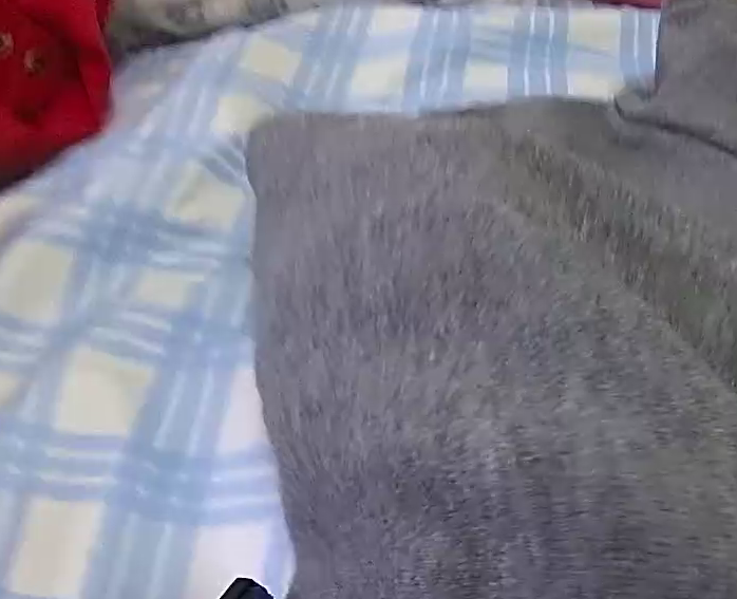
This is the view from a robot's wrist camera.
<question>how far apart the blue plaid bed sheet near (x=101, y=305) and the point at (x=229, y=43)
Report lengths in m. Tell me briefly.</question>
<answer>Looks like 0.162 m.</answer>
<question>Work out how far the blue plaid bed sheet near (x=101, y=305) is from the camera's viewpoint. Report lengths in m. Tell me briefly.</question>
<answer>0.217 m, roughly.</answer>
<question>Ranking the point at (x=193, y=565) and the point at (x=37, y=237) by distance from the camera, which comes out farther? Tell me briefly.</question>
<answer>The point at (x=37, y=237) is the farther one.</answer>
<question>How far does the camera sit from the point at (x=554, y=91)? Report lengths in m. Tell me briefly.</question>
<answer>About 0.287 m.</answer>
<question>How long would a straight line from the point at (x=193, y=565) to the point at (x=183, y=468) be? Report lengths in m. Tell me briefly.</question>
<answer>0.029 m</answer>
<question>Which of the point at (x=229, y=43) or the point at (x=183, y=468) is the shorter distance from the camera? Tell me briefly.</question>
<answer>the point at (x=183, y=468)</answer>
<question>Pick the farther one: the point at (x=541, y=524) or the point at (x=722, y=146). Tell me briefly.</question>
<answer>The point at (x=722, y=146) lies farther out.</answer>
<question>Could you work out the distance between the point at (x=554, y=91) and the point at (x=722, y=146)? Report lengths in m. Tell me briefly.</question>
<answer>Straight line: 0.110 m.</answer>
